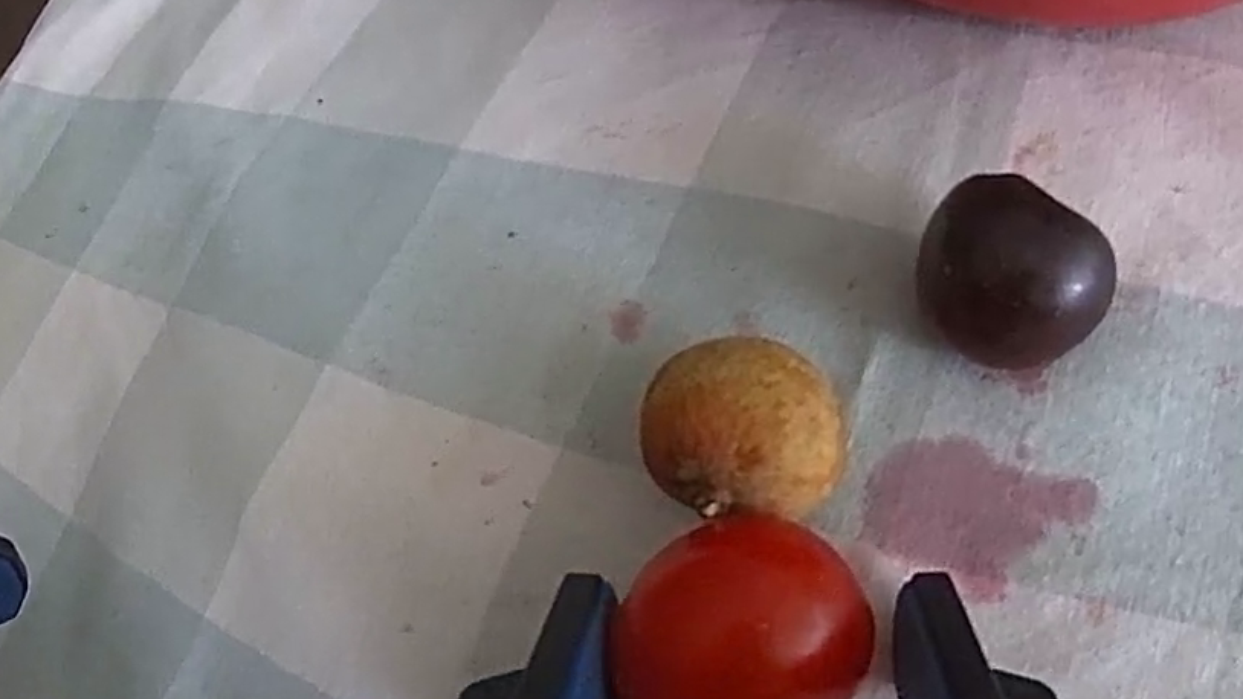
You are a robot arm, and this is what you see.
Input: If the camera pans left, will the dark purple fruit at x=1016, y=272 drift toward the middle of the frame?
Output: no
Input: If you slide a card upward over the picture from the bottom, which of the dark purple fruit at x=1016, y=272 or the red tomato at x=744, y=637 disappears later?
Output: the dark purple fruit
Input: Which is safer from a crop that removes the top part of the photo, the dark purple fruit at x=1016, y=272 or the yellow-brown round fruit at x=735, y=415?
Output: the yellow-brown round fruit
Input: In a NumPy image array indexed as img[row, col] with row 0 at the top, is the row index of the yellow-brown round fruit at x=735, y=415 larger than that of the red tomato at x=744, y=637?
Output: no
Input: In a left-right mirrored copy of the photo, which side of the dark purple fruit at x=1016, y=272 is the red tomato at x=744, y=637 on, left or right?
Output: right
